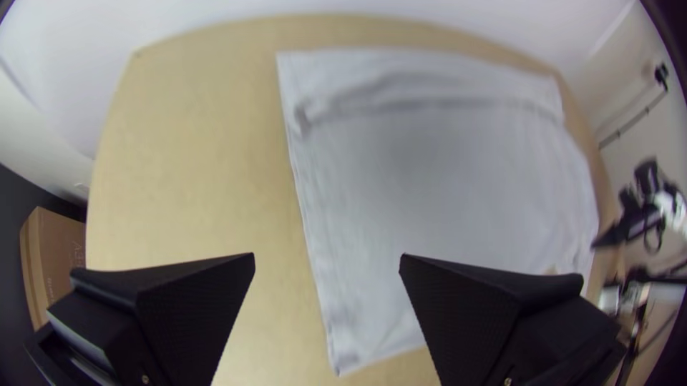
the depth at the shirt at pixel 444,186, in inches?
roughly 11 in
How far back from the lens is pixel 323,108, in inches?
roughly 11 in
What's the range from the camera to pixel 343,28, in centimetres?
roughly 35 cm
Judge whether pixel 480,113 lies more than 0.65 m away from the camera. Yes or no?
no
